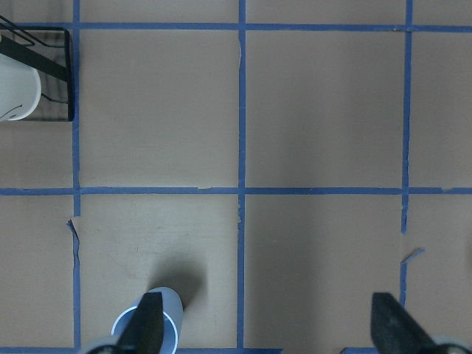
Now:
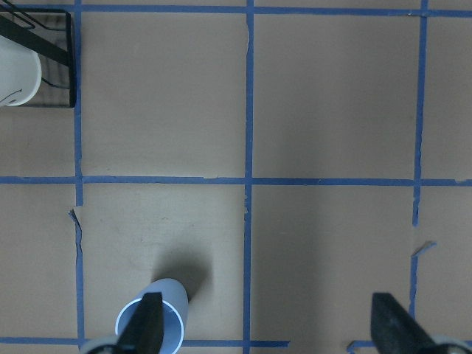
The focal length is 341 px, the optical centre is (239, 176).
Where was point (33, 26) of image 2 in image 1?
[33, 44]
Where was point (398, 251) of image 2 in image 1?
[388, 259]
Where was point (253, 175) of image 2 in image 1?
[246, 185]
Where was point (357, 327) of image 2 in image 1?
[348, 334]
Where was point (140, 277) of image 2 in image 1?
[136, 286]
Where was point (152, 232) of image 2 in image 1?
[148, 242]
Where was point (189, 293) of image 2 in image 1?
[184, 302]
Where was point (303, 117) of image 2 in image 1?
[294, 129]
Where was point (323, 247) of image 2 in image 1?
[315, 255]
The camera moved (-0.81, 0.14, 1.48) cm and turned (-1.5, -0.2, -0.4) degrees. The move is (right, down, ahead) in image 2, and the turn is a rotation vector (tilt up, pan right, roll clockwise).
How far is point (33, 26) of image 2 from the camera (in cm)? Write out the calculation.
In image 1: (33, 44)
Lens distortion: small
Without the rotation = (33, 44) rotated by (1.5, 0.2, 0.4) degrees = (33, 32)
Disparity in y = 32 - 26 = 6 px, too small to triangulate
Depth: about 46.1 cm
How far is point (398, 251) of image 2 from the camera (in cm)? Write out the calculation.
In image 1: (388, 259)
Lens distortion: small
Without the rotation = (388, 259) rotated by (1.5, 0.2, 0.4) degrees = (388, 251)
Disparity in x = 388 - 398 = -10 px
Pixels from centre = 388 - 239 = 149 px
Depth = (focal length * move right - pixels from centre * move ahead) / disparity = (341 * (-0.81) - 149 * 1.48) / (-10) = (-276.21 - 220.52) / (-10) = -496.73 / (-10) = 49.7 cm
